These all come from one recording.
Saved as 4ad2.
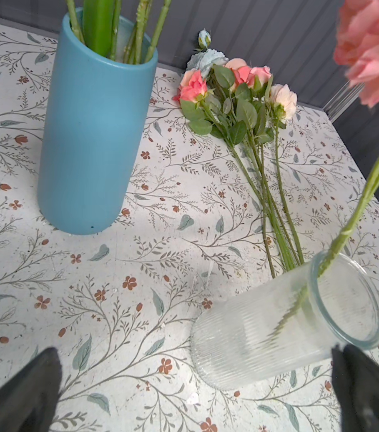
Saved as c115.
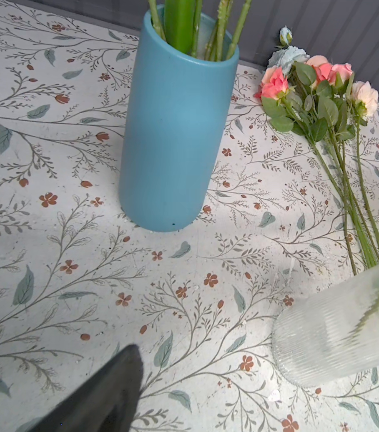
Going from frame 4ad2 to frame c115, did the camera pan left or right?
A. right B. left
B.
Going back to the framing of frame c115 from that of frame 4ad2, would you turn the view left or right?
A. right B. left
B.
